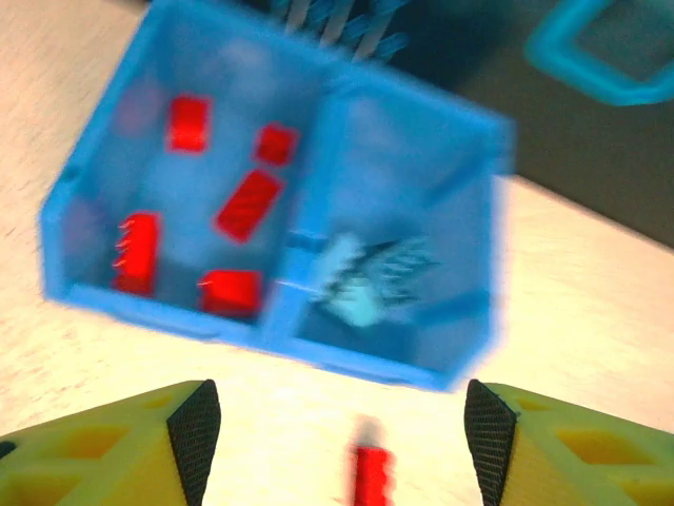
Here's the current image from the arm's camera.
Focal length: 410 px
> Is the red lego at 254,197 positioned to the left or right of the gripper in this frame?
left
> What's the range from the camera to the red lego at 254,197?
14.3 inches
